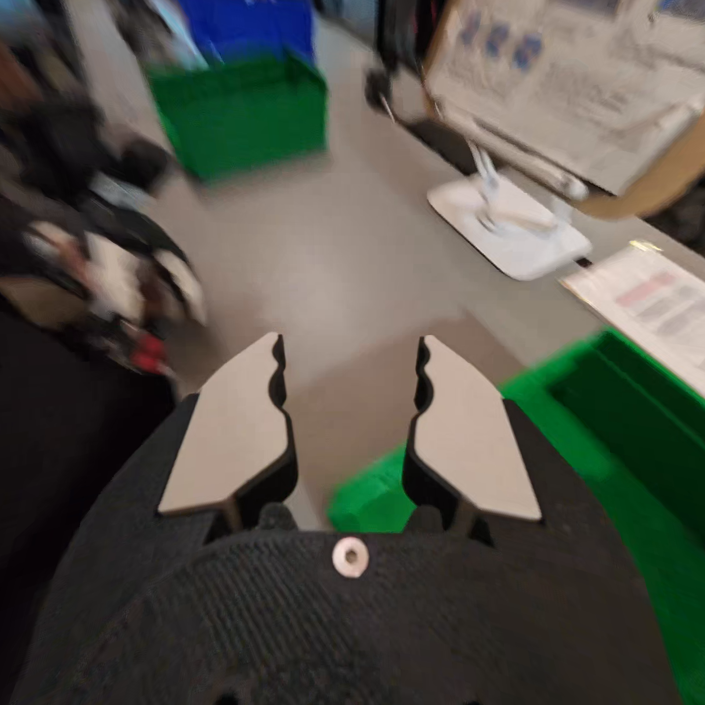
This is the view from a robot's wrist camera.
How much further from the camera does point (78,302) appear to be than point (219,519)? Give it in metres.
0.368 metres

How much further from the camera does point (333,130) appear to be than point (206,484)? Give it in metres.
0.582 metres

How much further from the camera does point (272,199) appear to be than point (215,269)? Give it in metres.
0.083 metres

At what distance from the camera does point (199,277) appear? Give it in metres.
0.434 metres

